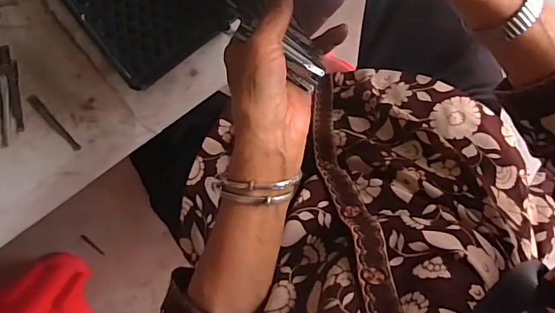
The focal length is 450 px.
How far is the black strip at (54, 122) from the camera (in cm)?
42.8
